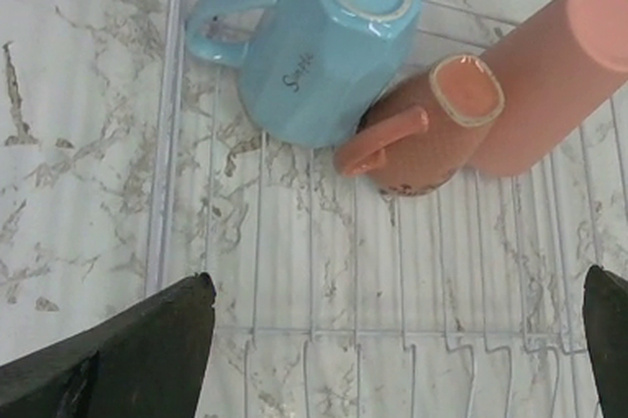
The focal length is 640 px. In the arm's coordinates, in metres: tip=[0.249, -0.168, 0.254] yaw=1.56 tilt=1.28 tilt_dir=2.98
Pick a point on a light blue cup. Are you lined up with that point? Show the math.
Light blue cup: at (332, 41)
Going straight down, the gripper lands at: (205, 386)
Error right in the picture ≈ 0.022 m
Error up in the picture ≈ 0.152 m
Picture right, in the arm's axes = (cos(yaw), sin(yaw)) = (cos(1.56), sin(1.56)) = (0.011, 1.000)
Picture up, in the arm's axes = (-sin(yaw), cos(yaw)) = (-1.000, 0.011)
Move = error right · picture right + error up · picture up = 0.022 · (0.011, 1.000) + 0.152 · (-1.000, 0.011) = (-0.152, 0.024) m
Goal = tip + move = (0.249, -0.168) + (-0.152, 0.024) = (0.097, -0.144) m
Distance to move = √((-0.152)² + 0.024²) = 0.154 m
Lined up (within 0.02 m)? 0.154 ≥ 0.02, so no
